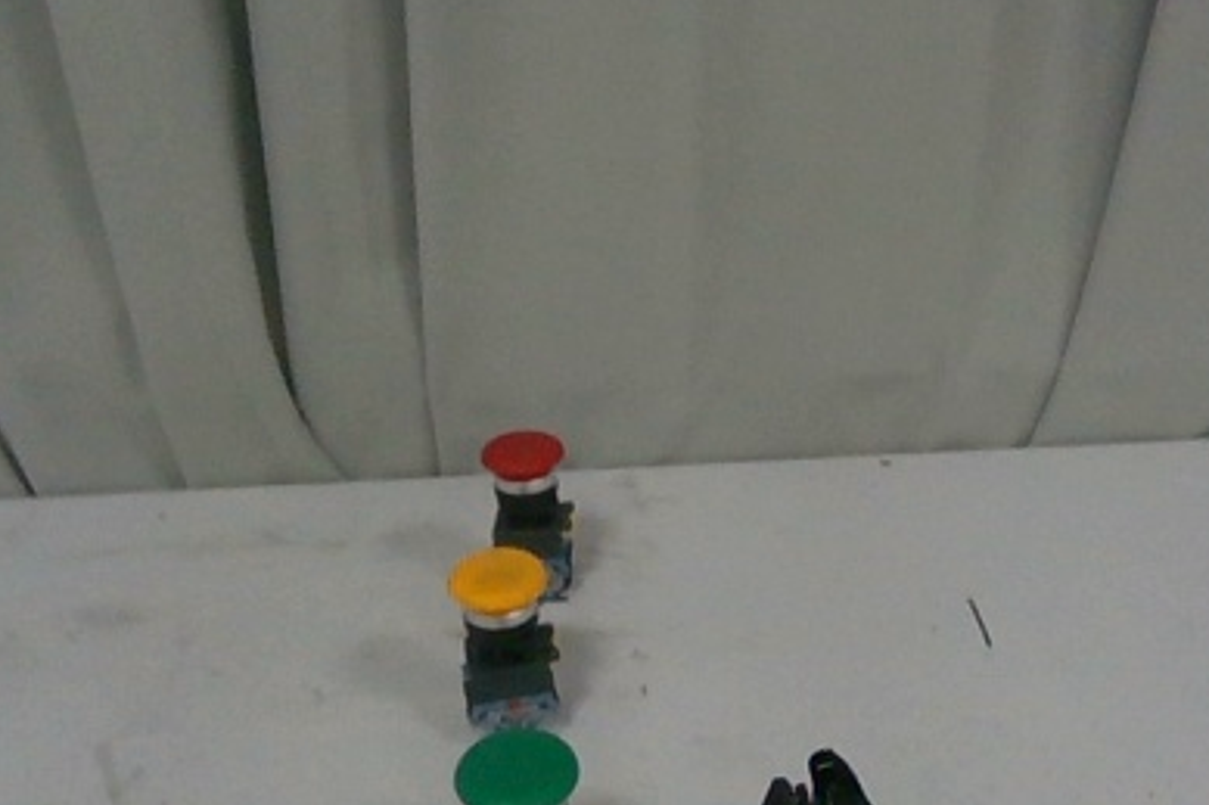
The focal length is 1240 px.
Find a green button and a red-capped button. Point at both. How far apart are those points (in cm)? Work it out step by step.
Green button: at (517, 772), depth ≈ 38.1 cm
Red-capped button: at (517, 455), depth ≈ 55.7 cm
Offset in the image plane ≈ 10.9 cm
Depth offset = 55.7 - 38.1 = 17.6 cm
Total distance = sqrt(offset in the image plane^2 + depth offset^2) = sqrt(10.9^2 + 17.6^2) = 20.7 cm
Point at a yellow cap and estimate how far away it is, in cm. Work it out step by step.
Pixel: (505, 579)
Edges: (449, 582), (548, 582)
Size in pixels = 548 - 449 = 99 px
Real size ≈ 3.8 cm
Distance from the camera = focal length * real size / size in pixels = 1240 * 3.8 / 99 = 47.6 cm
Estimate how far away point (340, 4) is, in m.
0.532
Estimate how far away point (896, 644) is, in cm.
55.3
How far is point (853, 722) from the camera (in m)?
0.508
